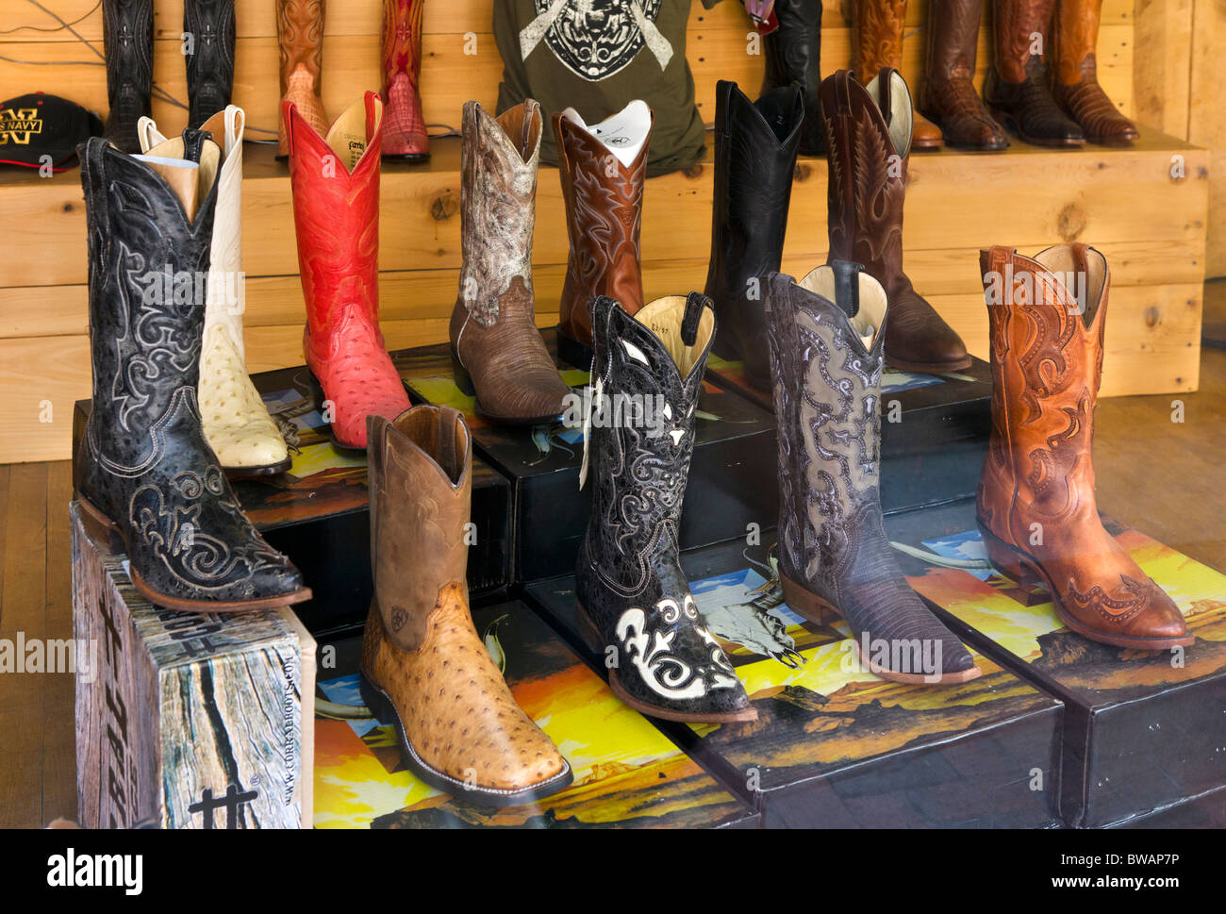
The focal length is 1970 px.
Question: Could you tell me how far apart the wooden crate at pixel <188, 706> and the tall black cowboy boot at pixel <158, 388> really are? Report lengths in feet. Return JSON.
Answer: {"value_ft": 0.8}

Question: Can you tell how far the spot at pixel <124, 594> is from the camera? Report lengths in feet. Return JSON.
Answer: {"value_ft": 5.0}

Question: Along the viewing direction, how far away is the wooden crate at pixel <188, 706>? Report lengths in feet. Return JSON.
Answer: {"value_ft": 4.7}

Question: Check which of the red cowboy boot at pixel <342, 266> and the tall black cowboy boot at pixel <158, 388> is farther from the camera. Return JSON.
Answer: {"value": "red cowboy boot"}

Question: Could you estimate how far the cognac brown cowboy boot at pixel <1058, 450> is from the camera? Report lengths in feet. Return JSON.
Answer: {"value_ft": 5.7}

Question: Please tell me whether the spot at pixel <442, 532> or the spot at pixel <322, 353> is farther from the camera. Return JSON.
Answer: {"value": "spot at pixel <322, 353>"}

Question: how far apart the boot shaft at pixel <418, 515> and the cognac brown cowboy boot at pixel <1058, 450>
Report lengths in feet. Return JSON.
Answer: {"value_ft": 1.9}

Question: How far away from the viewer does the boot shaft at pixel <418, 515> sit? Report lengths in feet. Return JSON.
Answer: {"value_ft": 4.9}

